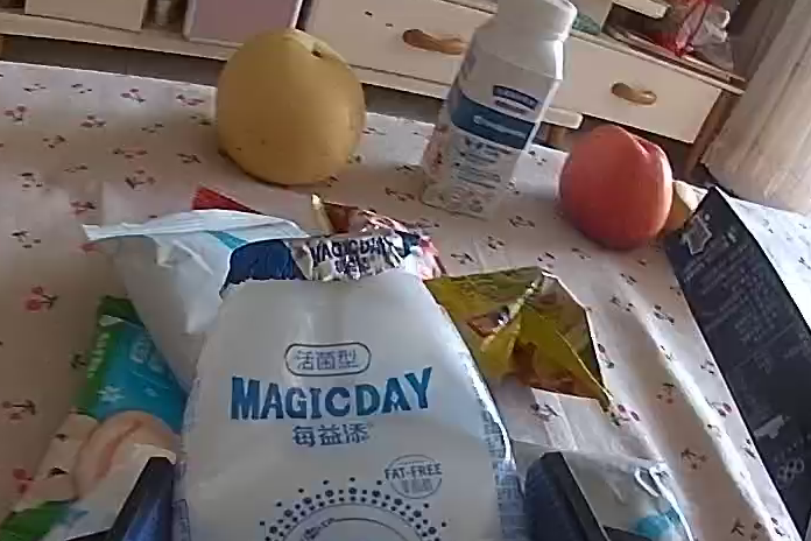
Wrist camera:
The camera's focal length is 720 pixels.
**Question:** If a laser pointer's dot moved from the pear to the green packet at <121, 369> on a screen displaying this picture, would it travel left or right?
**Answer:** left

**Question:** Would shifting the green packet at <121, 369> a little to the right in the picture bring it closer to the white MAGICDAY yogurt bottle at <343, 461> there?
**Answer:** yes

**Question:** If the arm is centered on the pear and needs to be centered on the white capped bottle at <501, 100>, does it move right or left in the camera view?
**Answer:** right

